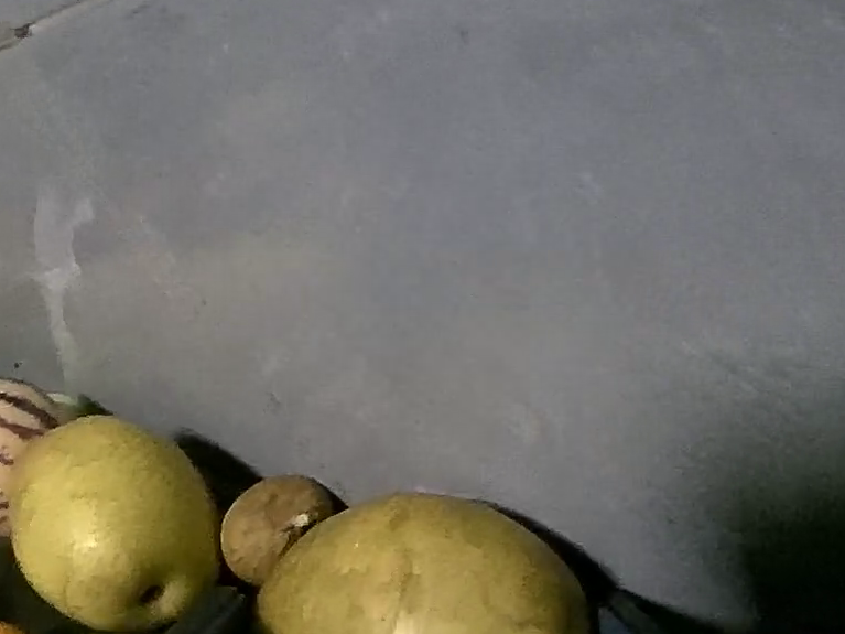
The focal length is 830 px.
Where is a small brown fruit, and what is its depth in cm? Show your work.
Location: (269, 518)
Endpoints: (227, 564), (312, 479)
Size in pixels = sqrt((312 - 227)^2 + (564 - 479)^2) = 120 px
Actual size ≈ 3.0 cm
Distance from the camera = focal length * actual size / size in pixels = 830 * 3.0 / 120 = 20.8 cm
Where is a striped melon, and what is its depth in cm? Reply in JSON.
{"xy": [6, 414], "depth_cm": 23.3}
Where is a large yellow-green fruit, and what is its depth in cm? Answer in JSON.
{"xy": [421, 627], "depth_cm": 11.8}
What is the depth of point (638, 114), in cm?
7.1
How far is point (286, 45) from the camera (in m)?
0.087
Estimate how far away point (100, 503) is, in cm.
18.1
